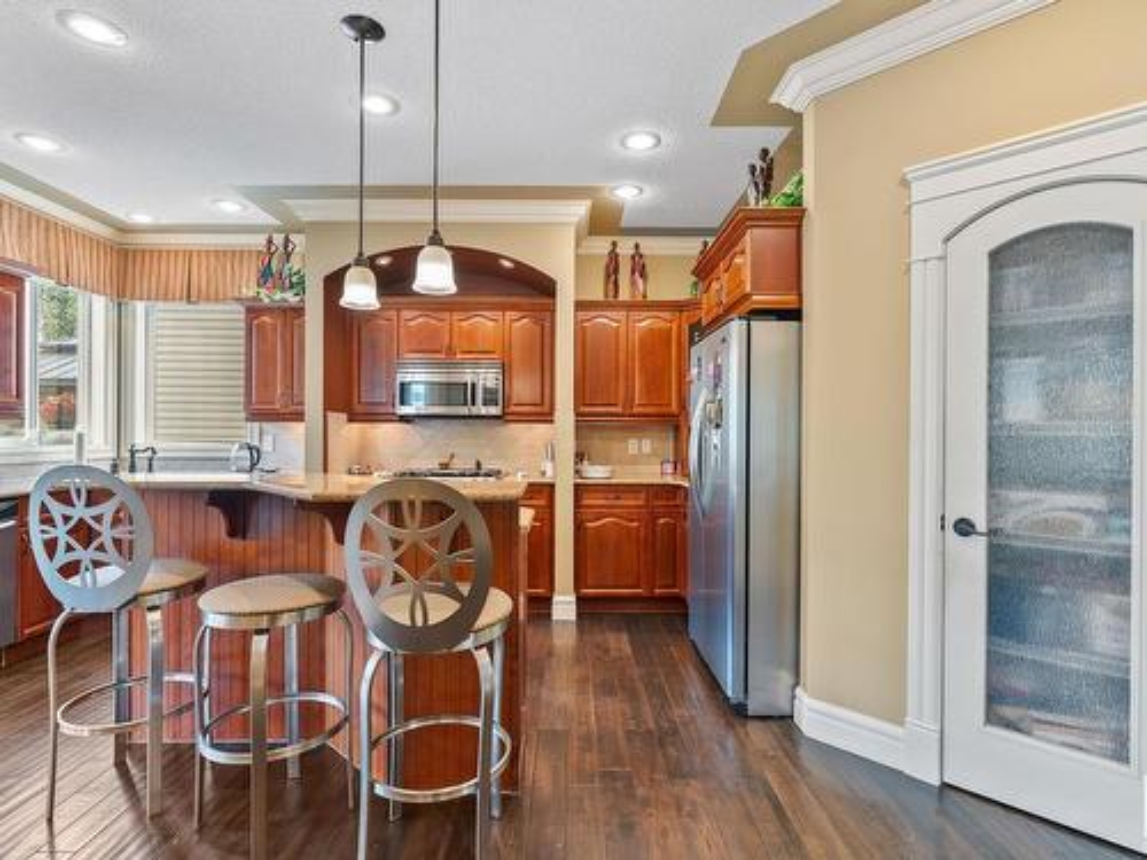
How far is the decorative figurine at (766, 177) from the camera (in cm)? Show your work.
Opposite edges: (765, 147), (765, 202)
Real size ≈ 27.5 cm
Apparent size = 202 − 147 = 55 px
Focal length ≈ 630 px
Distance = focal length × real size / apparent size = 630 × 27.5 / 55 = 315.0 cm
